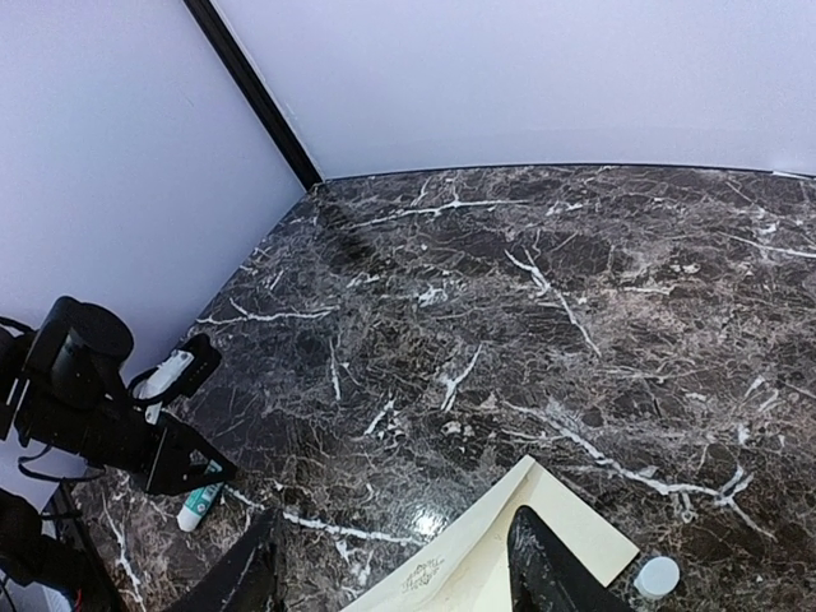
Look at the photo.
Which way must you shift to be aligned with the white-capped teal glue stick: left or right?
Left.
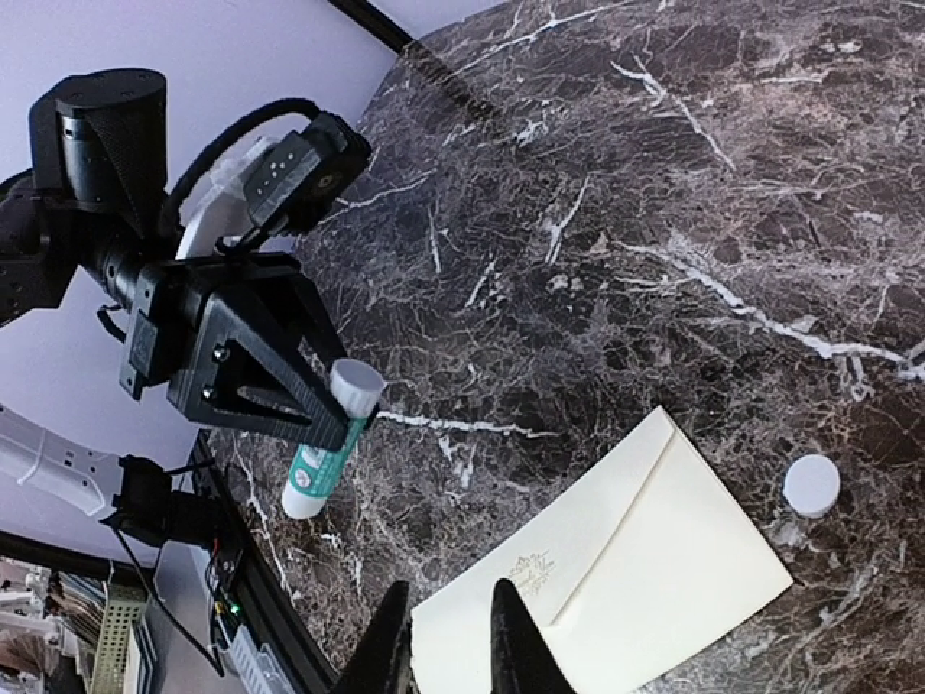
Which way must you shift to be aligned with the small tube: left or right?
Left.
